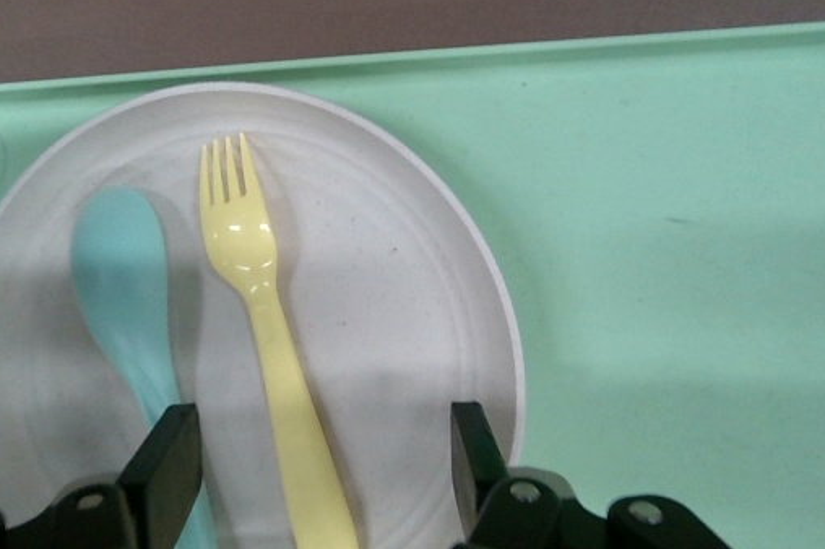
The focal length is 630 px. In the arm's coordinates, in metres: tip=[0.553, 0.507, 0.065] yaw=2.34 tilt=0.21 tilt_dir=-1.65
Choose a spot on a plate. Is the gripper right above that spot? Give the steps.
Plate: pixel (397, 302)
Spot straight below the gripper: (357, 376)
Error right in the picture ≈ 0.014 m
Error up in the picture ≈ 0.026 m
Picture right, in the arm's axes = (cos(yaw), sin(yaw)) = (cos(2.34), sin(2.34)) = (-0.696, 0.718)
Picture up, in the arm's axes = (-sin(yaw), cos(yaw)) = (-0.718, -0.696)
Move = error right · picture right + error up · picture up = 0.014 · (-0.696, 0.718) + 0.026 · (-0.718, -0.696) = (-0.028, -0.008) m
New position = tip + move = (0.553, 0.507) + (-0.028, -0.008) = (0.525, 0.499) m
Length of the move = √((-0.028)² + (-0.008)²) = 0.029 m
Lined up (within 0.02 m)? 0.029 ≥ 0.02, so no
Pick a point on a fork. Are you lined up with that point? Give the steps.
Fork: pixel (234, 213)
Spot straight below the gripper: (357, 376)
Error right in the picture ≈ -0.041 m
Error up in the picture ≈ 0.058 m
Picture right, in the arm's axes = (cos(yaw), sin(yaw)) = (cos(2.34), sin(2.34)) = (-0.696, 0.718)
Picture up, in the arm's axes = (-sin(yaw), cos(yaw)) = (-0.718, -0.696)
Move = error right · picture right + error up · picture up = -0.041 · (-0.696, 0.718) + 0.058 · (-0.718, -0.696) = (-0.013, -0.070) m
New position = tip + move = (0.553, 0.507) + (-0.013, -0.070) = (0.540, 0.437) m
Length of the move = √((-0.013)² + (-0.070)²) = 0.071 m
Lined up (within 0.02 m)? 0.071 ≥ 0.02, so no
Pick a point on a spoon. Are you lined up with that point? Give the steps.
Spoon: pixel (119, 254)
Spot straight below the gripper: (357, 376)
Error right in the picture ≈ -0.083 m
Error up in the picture ≈ 0.044 m
Picture right, in the arm's axes = (cos(yaw), sin(yaw)) = (cos(2.34), sin(2.34)) = (-0.696, 0.718)
Picture up, in the arm's axes = (-sin(yaw), cos(yaw)) = (-0.718, -0.696)
Move = error right · picture right + error up · picture up = -0.083 · (-0.696, 0.718) + 0.044 · (-0.718, -0.696) = (0.026, -0.090) m
New position = tip + move = (0.553, 0.507) + (0.026, -0.090) = (0.579, 0.417) m
Length of the move = √(0.026² + (-0.090)²) = 0.094 m
Lined up (within 0.02 m)? 0.094 ≥ 0.02, so no
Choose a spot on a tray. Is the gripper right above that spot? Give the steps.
Tray: pixel (671, 190)
Spot straight below the gripper: (357, 376)
Error right in the picture ≈ 0.109 m
Error up in the picture ≈ 0.064 m
Picture right, in the arm's axes = (cos(yaw), sin(yaw)) = (cos(2.34), sin(2.34)) = (-0.696, 0.718)
Picture up, in the arm's axes = (-sin(yaw), cos(yaw)) = (-0.718, -0.696)
Move = error right · picture right + error up · picture up = 0.109 · (-0.696, 0.718) + 0.064 · (-0.718, -0.696) = (-0.122, 0.034) m
New position = tip + move = (0.553, 0.507) + (-0.122, 0.034) = (0.431, 0.541) m
Length of the move = √((-0.122)² + 0.034²) = 0.127 m
Lined up (within 0.02 m)? 0.127 ≥ 0.02, so no
